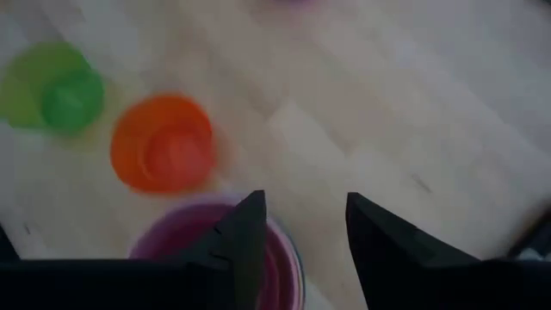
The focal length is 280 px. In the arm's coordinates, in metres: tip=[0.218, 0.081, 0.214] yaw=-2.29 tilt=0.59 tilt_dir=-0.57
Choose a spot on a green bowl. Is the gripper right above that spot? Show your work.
Green bowl: pixel (52, 86)
Going straight down, the gripper lands at: (305, 213)
Gap right in the picture ≈ -0.343 m
Gap up in the picture ≈ 0.169 m
Picture right, in the arm's axes = (cos(yaw), sin(yaw)) = (cos(-2.29), sin(-2.29)) = (-0.659, -0.752)
Picture up, in the arm's axes = (-sin(yaw), cos(yaw)) = (0.752, -0.659)
Move = gap right × picture right + gap up × picture up = -0.343 × (-0.659, -0.752) + 0.169 × (0.752, -0.659) = (0.353, 0.147) m
Goal = tip + move = (0.218, 0.081) + (0.353, 0.147) = (0.571, 0.228) m
Distance to move = √(0.353² + 0.147²) = 0.382 m
Lined up (within 0.02 m)? 0.382 ≥ 0.02, so no
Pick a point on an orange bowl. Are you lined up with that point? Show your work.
Orange bowl: pixel (164, 144)
Going straight down, the gripper lands at: (305, 213)
Gap right in the picture ≈ -0.177 m
Gap up in the picture ≈ 0.085 m
Picture right, in the arm's axes = (cos(yaw), sin(yaw)) = (cos(-2.29), sin(-2.29)) = (-0.659, -0.752)
Picture up, in the arm's axes = (-sin(yaw), cos(yaw)) = (0.752, -0.659)
Move = gap right × picture right + gap up × picture up = -0.177 × (-0.659, -0.752) + 0.085 × (0.752, -0.659) = (0.181, 0.077) m
Goal = tip + move = (0.218, 0.081) + (0.181, 0.077) = (0.399, 0.158) m
Distance to move = √(0.181² + 0.077²) = 0.197 m
Lined up (within 0.02 m)? 0.197 ≥ 0.02, so no
